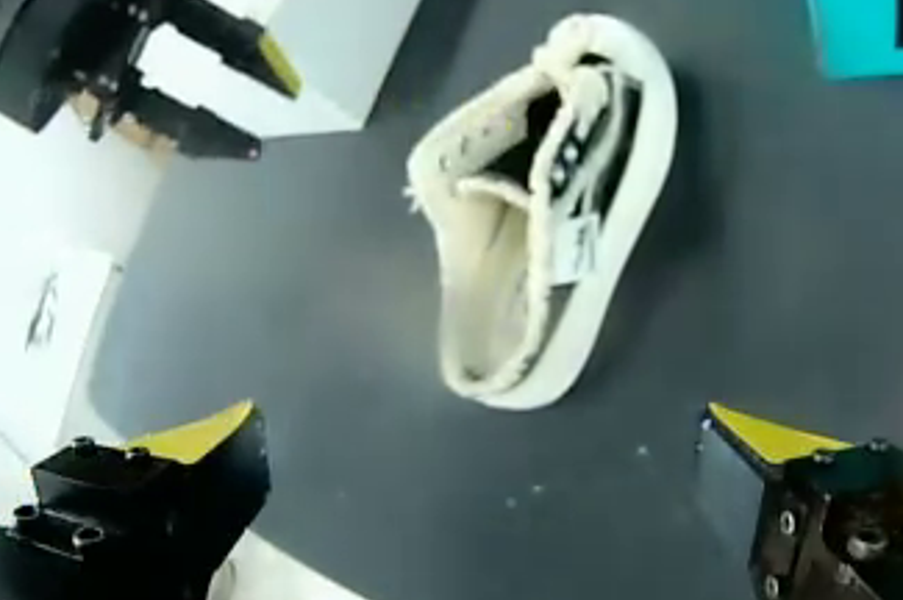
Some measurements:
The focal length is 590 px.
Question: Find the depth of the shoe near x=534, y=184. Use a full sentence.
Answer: Along the camera's viewing axis, the shoe near x=534, y=184 is 0.286 meters out.

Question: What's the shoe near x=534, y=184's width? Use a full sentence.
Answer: The shoe near x=534, y=184 is roughly 0.136 meters across.

